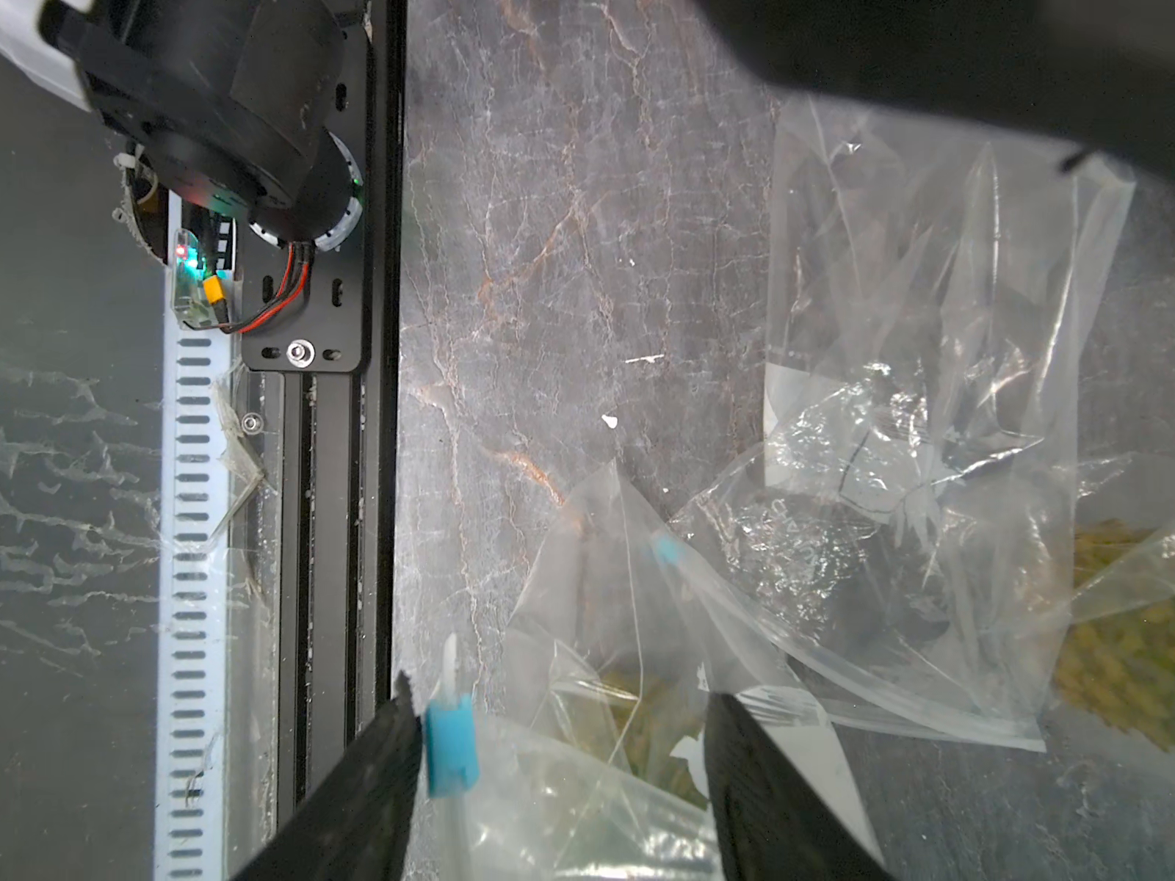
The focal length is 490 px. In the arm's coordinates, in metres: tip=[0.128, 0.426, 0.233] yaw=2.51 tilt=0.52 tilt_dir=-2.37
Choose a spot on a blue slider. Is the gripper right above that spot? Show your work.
Blue slider: at (450, 743)
Spot straight below the gripper: (533, 540)
Offset right in the picture: about -0.022 m
Offset up in the picture: about -0.005 m
Picture right, in the arm's axes = (cos(yaw), sin(yaw)) = (cos(2.51), sin(2.51)) = (-0.807, 0.590)
Picture up, in the arm's axes = (-sin(yaw), cos(yaw)) = (-0.590, -0.807)
Move = offset right * picture right + offset up * picture up = -0.022 * (-0.807, 0.590) + (-0.005) * (-0.590, -0.807) = (0.021, -0.009) m
Goal = tip + move = (0.128, 0.426) + (0.021, -0.009) = (0.149, 0.417) m
Length of the move = sqrt(0.021^2 + (-0.009)^2) = 0.023 m
Lined up (within 0.02 m)? 0.023 >= 0.02, so no
